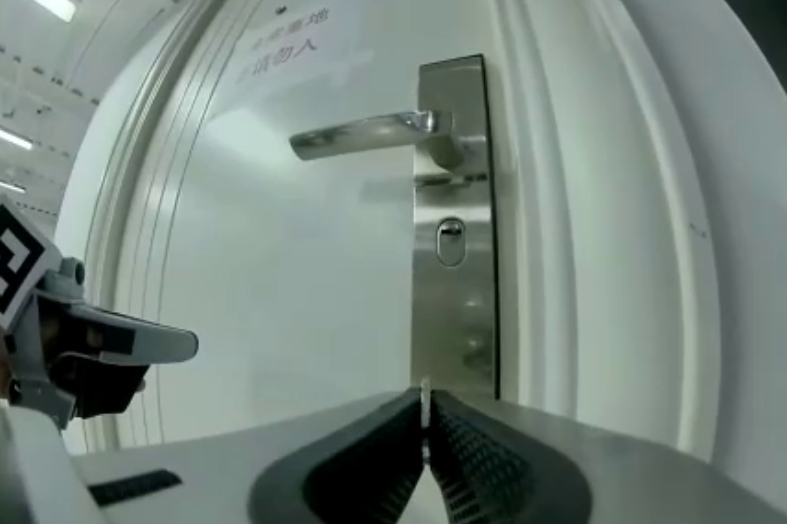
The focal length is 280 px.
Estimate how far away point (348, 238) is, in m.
0.26
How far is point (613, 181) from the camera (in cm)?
16.3
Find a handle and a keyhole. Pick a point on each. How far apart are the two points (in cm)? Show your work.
Handle: at (370, 135), depth ≈ 19.2 cm
Keyhole: at (447, 236), depth ≈ 22.5 cm
Offset across the image ≈ 9.3 cm
Depth offset = 22.5 - 19.2 = 3.3 cm
Total distance = √(offset across the image² + depth offset²) = √(9.3² + 3.3²) = 9.9 cm
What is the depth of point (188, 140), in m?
0.41
